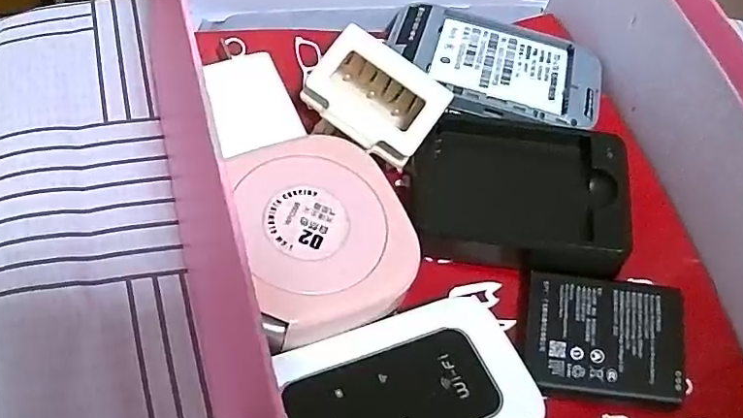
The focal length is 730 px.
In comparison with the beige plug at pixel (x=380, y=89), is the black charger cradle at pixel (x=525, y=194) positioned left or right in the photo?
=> Right
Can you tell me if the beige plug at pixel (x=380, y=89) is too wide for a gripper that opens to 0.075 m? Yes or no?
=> No
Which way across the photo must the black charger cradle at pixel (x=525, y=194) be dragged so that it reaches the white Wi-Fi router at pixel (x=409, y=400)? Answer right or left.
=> Left
